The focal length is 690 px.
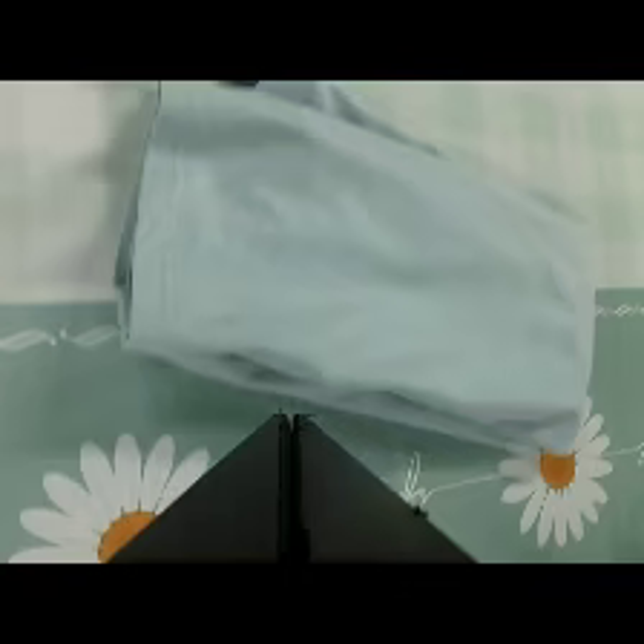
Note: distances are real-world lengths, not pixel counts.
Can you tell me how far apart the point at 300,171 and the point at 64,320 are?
0.541 feet

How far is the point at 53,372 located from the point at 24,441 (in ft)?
0.11

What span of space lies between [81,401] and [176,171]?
13.3 centimetres

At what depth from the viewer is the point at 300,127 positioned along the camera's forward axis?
41.5 centimetres

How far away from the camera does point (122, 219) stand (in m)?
0.36

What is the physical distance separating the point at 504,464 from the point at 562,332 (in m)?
0.11

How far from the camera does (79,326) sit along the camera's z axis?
340mm

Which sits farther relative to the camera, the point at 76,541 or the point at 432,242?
the point at 432,242

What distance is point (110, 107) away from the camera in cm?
35.7

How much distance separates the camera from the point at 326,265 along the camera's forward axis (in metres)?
0.41

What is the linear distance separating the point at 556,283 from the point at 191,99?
0.965 feet

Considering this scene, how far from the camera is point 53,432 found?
328mm

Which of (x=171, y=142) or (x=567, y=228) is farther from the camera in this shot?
(x=567, y=228)

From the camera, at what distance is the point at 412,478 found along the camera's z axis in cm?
42.9

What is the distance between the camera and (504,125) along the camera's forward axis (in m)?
0.50

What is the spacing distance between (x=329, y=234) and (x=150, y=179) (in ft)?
0.36

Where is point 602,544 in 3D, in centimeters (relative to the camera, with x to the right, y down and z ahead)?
(22.2, 15.6, 50.9)

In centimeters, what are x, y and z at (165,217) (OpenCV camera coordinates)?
(-7.2, -6.2, 36.8)

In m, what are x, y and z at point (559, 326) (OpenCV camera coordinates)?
(0.189, -0.005, 0.504)

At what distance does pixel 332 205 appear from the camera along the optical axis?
42.0 cm
